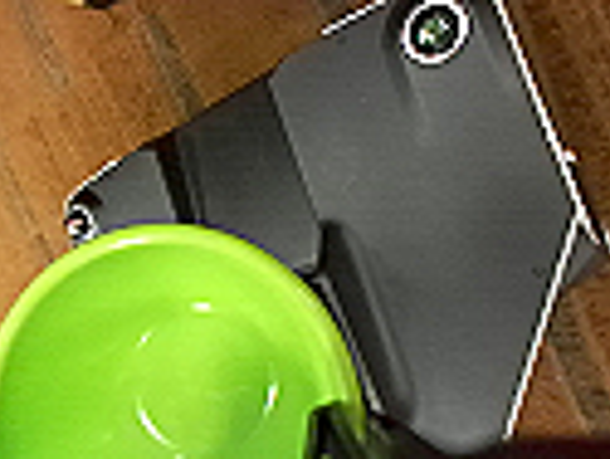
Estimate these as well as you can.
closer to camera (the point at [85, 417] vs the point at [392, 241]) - the point at [85, 417]
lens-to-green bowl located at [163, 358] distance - 16.3 centimeters
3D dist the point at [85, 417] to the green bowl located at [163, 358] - 3.2 centimeters
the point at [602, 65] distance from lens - 57.8 centimeters
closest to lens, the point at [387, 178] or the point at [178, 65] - the point at [387, 178]
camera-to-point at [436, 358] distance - 43.4 centimeters
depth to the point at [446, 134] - 41.4 centimeters
